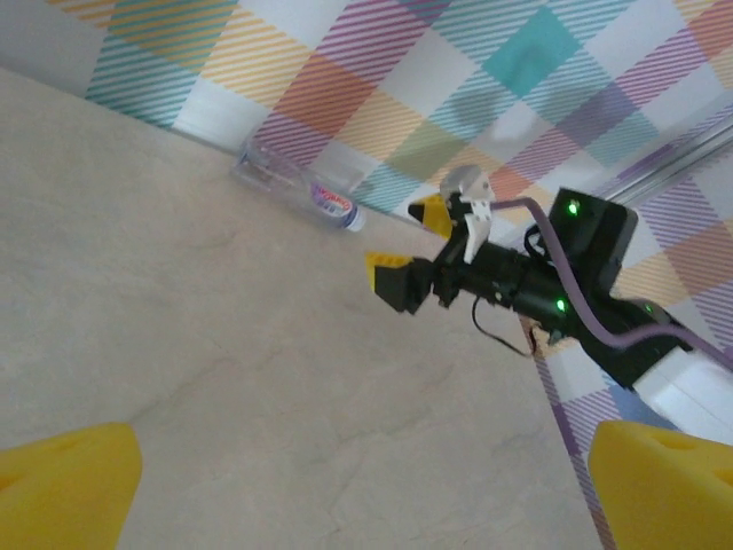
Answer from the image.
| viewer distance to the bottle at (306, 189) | 55 cm |
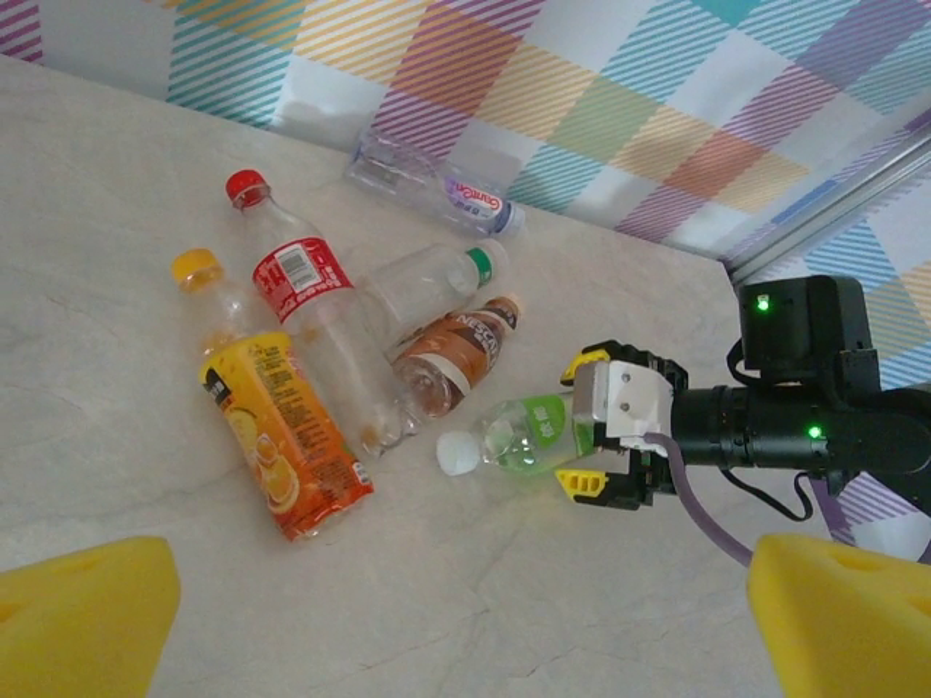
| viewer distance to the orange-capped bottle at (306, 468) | 34 cm |
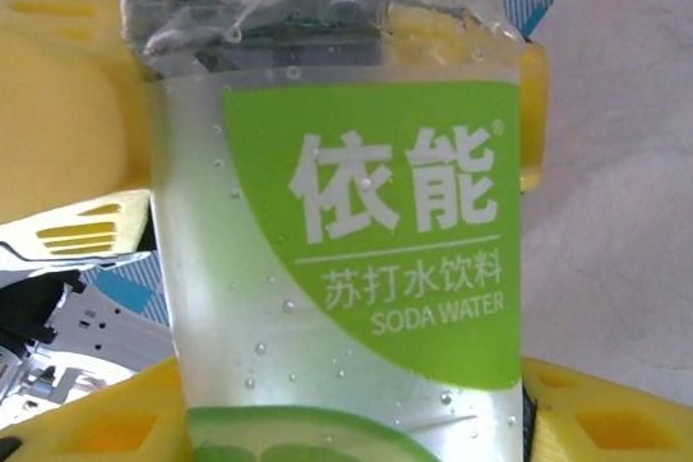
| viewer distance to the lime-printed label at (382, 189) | 6 cm |
